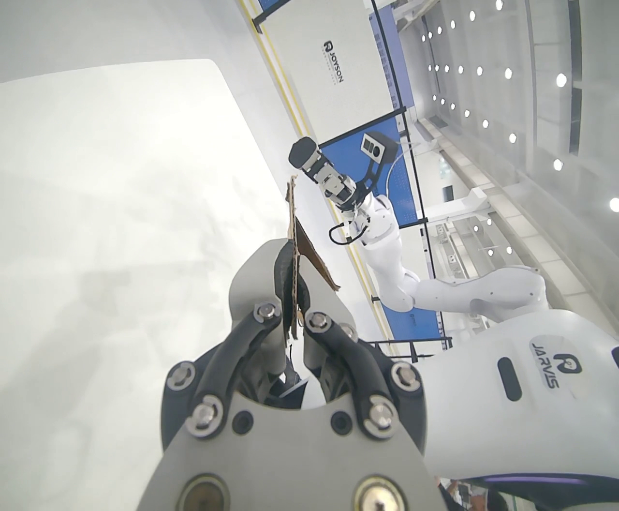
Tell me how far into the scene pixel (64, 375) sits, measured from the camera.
Roughly 224 mm from the viewpoint.
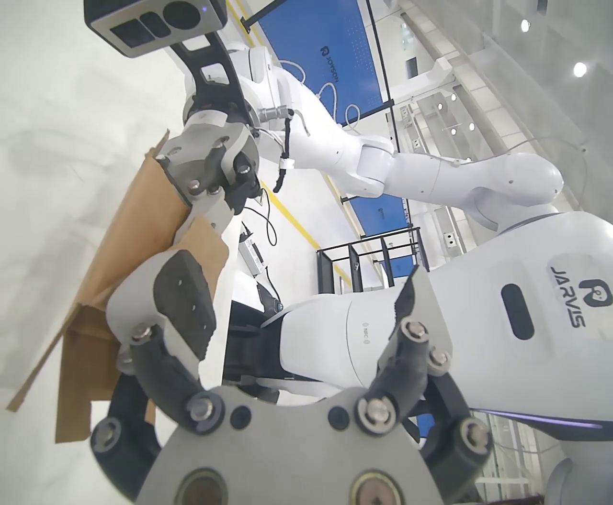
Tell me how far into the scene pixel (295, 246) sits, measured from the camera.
Roughly 2177 mm from the viewpoint.
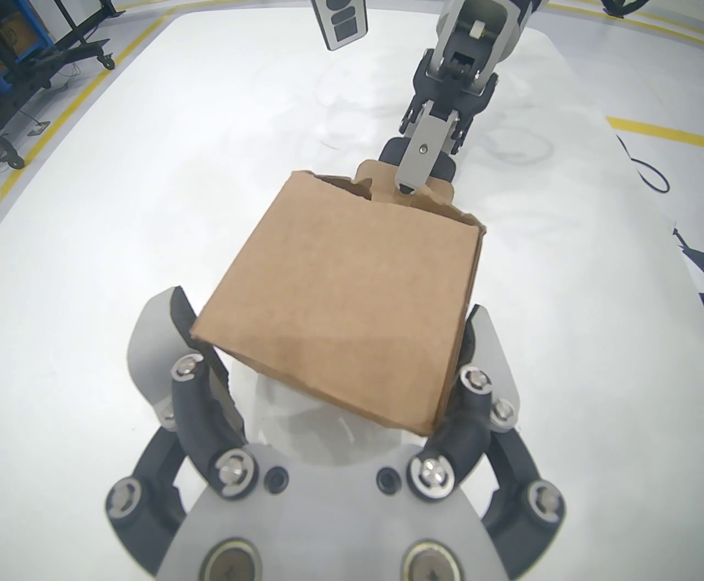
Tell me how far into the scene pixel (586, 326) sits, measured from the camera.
Roughly 169 mm from the viewpoint.
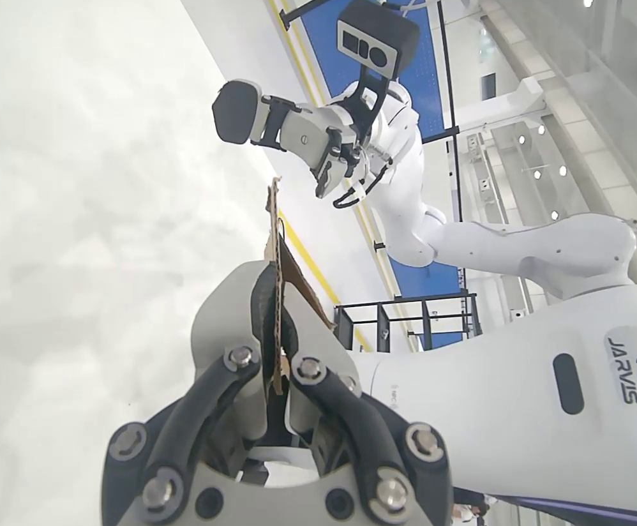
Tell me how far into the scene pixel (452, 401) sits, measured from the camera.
Roughly 442 mm from the viewpoint.
